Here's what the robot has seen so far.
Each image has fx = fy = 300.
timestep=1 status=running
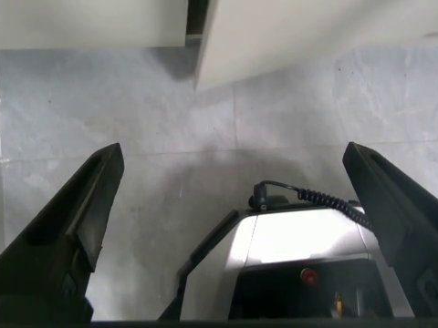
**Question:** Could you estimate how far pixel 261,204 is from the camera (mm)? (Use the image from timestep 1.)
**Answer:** 527 mm.

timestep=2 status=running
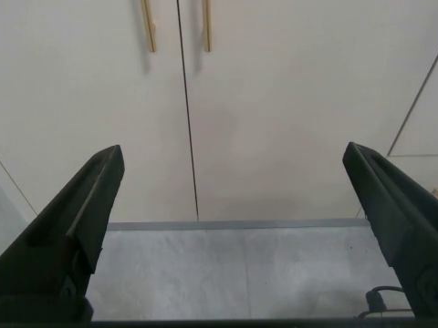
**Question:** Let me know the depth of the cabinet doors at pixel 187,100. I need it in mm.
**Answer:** 520 mm.

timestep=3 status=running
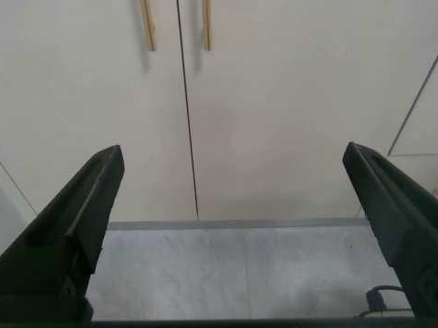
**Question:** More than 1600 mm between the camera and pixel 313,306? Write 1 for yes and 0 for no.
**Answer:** 0

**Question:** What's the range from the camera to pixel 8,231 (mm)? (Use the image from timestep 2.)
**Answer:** 663 mm.

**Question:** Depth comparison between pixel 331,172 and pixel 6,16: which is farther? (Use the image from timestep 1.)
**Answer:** Pixel 331,172.

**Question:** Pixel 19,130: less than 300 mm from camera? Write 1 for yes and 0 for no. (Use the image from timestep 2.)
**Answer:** 0

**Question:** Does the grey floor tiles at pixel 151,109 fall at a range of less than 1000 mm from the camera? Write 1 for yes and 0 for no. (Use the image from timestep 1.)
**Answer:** 1

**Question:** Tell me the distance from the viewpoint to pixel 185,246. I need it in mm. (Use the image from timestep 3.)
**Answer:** 805 mm.

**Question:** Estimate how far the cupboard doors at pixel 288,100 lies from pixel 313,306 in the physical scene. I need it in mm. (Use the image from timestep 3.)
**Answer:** 481 mm.

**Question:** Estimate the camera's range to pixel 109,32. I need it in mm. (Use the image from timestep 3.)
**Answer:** 432 mm.

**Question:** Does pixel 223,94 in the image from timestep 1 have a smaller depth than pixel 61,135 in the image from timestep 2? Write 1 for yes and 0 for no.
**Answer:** 0

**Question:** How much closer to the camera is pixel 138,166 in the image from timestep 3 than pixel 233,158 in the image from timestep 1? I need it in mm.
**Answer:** 136 mm.

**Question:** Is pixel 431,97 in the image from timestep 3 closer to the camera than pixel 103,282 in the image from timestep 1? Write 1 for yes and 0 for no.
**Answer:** 1

